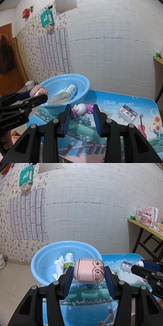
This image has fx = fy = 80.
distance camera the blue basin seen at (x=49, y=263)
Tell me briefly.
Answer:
0.322 m.
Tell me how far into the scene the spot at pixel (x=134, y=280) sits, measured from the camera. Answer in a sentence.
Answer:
I'd say 0.257 m.
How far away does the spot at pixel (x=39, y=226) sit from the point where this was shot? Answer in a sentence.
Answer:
The camera is 0.760 m from the spot at pixel (x=39, y=226).
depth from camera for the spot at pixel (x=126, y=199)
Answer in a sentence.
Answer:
Its depth is about 0.624 m.
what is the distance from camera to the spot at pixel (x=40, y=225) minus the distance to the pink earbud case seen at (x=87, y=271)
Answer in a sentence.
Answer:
I'd say 0.655 m.
